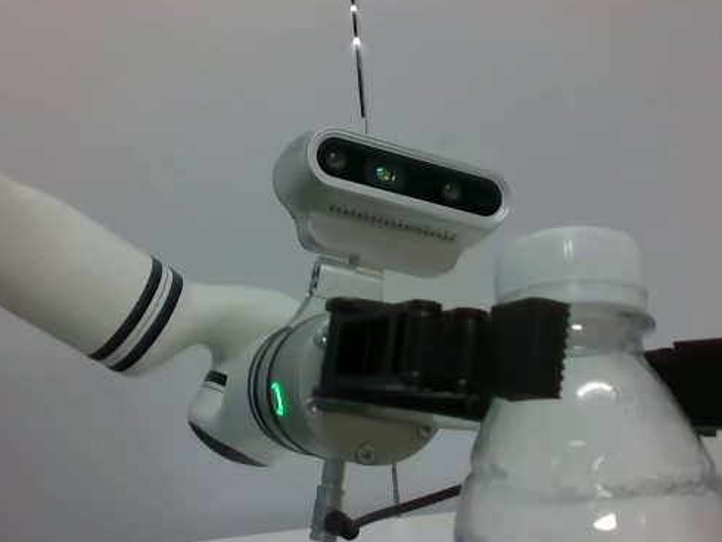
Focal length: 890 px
Range to the spot at [458, 109]? Roughly is fine. -> 77 centimeters
What's the depth to the spot at [688, 165]? Roughly is fine. -> 79 centimeters
Give me the range from the camera to the spot at [400, 488]. Roughly is fine. -> 80 centimeters
